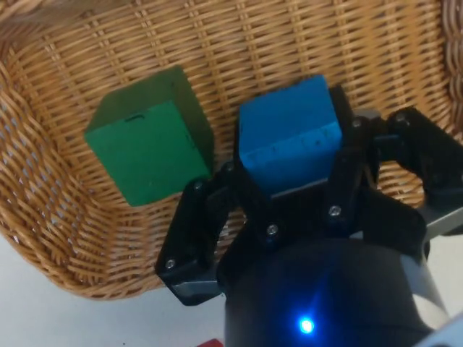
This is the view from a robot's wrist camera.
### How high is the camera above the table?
roughly 10.2 in

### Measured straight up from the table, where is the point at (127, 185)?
roughly 2.7 in

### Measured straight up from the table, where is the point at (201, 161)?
roughly 2.7 in

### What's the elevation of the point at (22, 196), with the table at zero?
roughly 1.9 in

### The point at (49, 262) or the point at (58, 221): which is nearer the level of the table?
the point at (58, 221)

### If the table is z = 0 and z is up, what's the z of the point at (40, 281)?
roughly 0.0 in

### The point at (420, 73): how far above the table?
roughly 0.6 in

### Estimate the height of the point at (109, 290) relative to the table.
roughly 2.4 in

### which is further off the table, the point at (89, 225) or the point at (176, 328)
the point at (89, 225)

